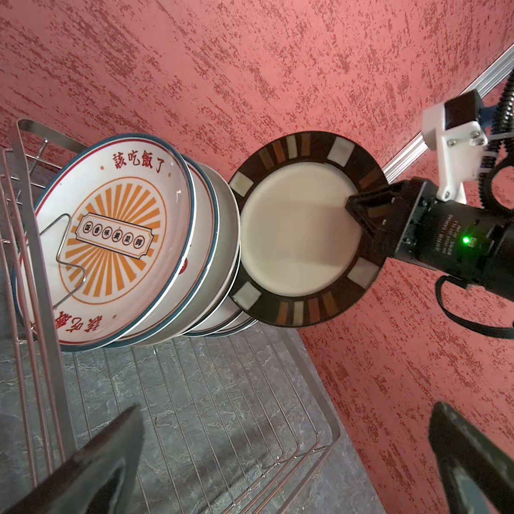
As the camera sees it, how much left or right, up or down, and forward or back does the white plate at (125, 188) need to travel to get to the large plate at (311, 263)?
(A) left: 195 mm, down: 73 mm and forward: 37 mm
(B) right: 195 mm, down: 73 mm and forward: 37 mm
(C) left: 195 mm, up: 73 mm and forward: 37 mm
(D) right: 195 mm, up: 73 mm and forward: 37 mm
(B) right: 195 mm, down: 73 mm and forward: 37 mm
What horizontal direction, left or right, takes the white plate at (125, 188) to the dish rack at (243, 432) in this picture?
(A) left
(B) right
(B) right
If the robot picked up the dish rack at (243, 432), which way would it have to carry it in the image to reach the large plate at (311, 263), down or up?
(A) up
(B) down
(A) up
